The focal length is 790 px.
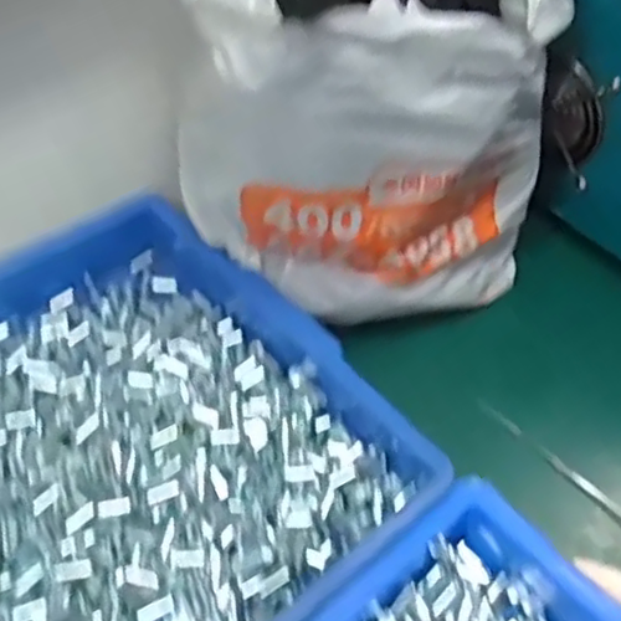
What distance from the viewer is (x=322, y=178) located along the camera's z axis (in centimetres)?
41.9

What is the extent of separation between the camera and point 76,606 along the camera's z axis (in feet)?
1.24

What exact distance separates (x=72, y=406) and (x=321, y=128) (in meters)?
0.21

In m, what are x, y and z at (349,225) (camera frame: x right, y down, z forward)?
(0.022, -0.048, 0.443)

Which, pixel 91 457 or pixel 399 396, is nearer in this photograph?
pixel 91 457

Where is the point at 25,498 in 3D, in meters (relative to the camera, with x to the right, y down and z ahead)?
(-0.144, 0.095, 0.416)

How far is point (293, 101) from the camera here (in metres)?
0.39

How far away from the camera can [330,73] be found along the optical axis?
384mm

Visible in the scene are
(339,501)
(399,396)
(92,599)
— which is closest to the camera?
(92,599)

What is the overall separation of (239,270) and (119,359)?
90mm

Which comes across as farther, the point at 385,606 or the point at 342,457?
the point at 342,457

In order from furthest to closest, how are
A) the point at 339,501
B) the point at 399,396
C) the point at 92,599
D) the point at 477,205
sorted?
the point at 399,396
the point at 477,205
the point at 339,501
the point at 92,599

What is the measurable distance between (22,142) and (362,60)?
0.53 m

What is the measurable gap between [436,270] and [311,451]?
0.460 ft

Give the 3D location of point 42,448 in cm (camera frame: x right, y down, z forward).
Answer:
(-14.4, 7.4, 44.1)

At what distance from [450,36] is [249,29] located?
0.10 meters

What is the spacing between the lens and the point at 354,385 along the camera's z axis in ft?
1.44

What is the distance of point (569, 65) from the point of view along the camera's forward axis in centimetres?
49.6

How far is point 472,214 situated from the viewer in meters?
0.49

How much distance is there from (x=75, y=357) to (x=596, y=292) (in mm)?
346

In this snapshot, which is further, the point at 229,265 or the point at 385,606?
the point at 229,265

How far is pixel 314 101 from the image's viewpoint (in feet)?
1.28

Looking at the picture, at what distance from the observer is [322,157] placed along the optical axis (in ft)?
1.35
